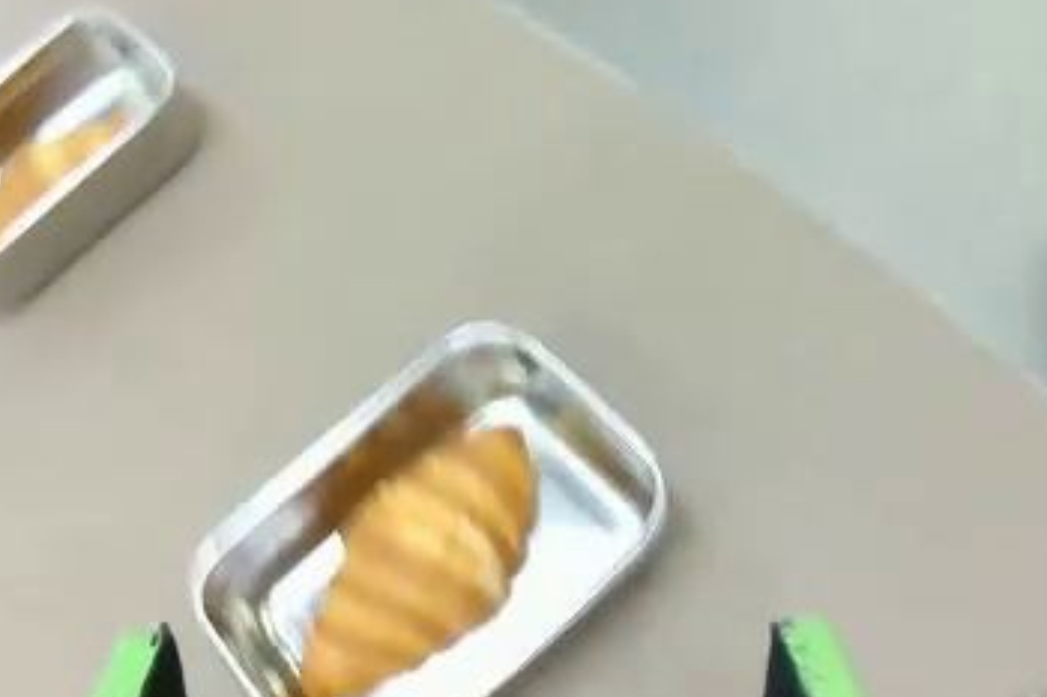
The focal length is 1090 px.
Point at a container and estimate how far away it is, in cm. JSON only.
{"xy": [261, 569], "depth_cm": 49.1}
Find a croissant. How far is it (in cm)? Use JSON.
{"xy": [435, 542], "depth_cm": 43.3}
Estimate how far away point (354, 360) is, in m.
0.539
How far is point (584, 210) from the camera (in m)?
0.526
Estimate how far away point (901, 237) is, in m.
1.287
